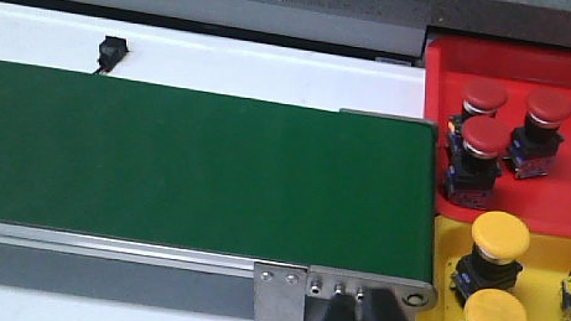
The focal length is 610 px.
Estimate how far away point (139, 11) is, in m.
0.646
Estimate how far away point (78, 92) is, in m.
0.458
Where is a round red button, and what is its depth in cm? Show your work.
Position in the image: (487, 134)
Edge pixels: (463, 124), (507, 146)
Size in pixels = sqrt((507 - 463)^2 + (146 - 124)^2) = 49 px
True size ≈ 3.7 cm
Distance from the camera = focal length * true size / size in pixels = 610 * 3.7 / 49 = 46.1 cm
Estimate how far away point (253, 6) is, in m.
0.624
